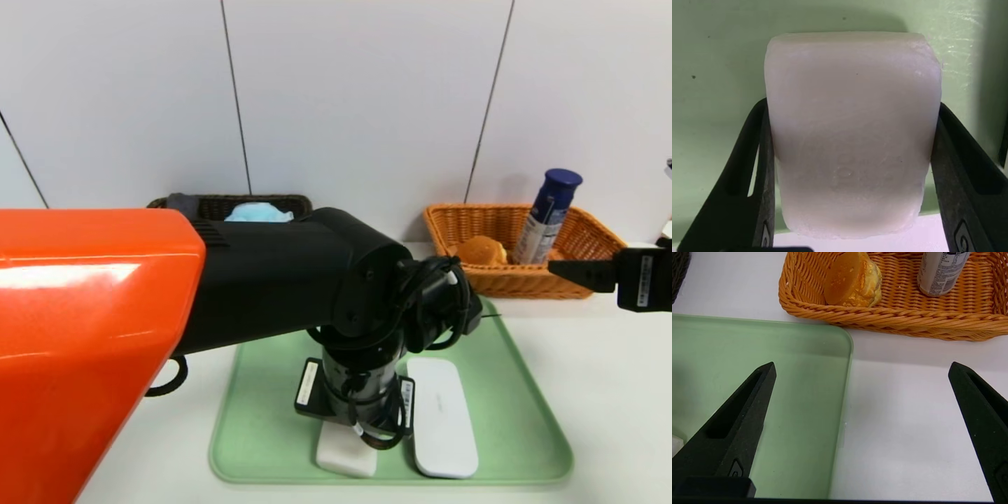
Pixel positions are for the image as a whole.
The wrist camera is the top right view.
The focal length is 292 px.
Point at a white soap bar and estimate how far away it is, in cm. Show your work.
Pixel: (849, 133)
Endpoints: (772, 134), (934, 134)
Size in pixels = 934 - 772 = 162 px
True size ~ 6.0 cm
Depth = focal length * true size / size in pixels = 292 * 6.0 / 162 = 10.8 cm
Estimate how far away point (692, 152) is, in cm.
14.3
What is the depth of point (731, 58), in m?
0.12
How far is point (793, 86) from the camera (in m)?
0.10
